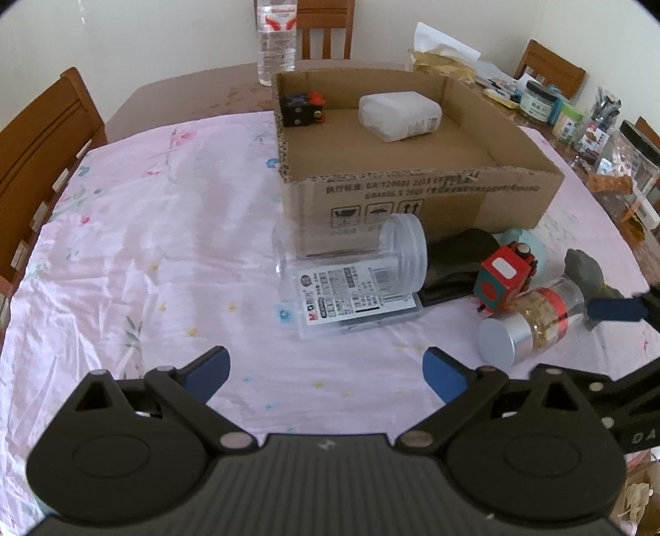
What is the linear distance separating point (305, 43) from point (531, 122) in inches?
36.17

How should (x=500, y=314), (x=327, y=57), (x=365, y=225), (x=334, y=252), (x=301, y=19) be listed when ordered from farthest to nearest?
(x=327, y=57)
(x=301, y=19)
(x=334, y=252)
(x=365, y=225)
(x=500, y=314)

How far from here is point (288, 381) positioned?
0.605 ft

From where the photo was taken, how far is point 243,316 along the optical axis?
0.21 m

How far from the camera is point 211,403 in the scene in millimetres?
171

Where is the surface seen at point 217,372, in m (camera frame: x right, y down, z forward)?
(-0.047, 0.040, 0.121)

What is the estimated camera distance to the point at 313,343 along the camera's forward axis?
20.0 cm

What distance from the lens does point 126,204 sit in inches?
10.48

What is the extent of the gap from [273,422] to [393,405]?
7.5cm

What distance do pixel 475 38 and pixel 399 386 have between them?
1592mm

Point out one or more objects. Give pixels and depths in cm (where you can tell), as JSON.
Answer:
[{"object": "bench", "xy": [156, 230], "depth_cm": 24.6}, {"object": "cardboard box", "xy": [412, 198], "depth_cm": 20.3}, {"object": "pale pink flowered cloth", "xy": [136, 230], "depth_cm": 24.5}, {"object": "walls", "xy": [156, 37]}]

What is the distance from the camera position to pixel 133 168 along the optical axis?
0.993 ft

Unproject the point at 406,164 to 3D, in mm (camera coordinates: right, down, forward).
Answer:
(81, -117, 294)

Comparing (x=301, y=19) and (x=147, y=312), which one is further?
(x=301, y=19)

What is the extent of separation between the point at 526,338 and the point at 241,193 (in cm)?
26.4

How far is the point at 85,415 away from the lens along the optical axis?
5.5 centimetres

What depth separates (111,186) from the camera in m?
0.28

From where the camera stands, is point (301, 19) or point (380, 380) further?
point (301, 19)
